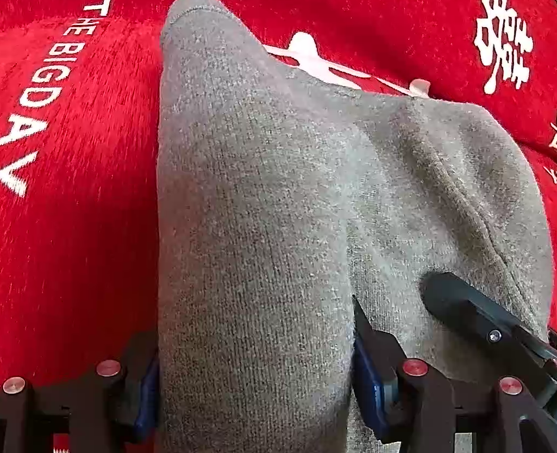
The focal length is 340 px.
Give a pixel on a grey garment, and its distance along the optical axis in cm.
x=259, y=258, 9 centimeters

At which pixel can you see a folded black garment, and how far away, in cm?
not in this picture

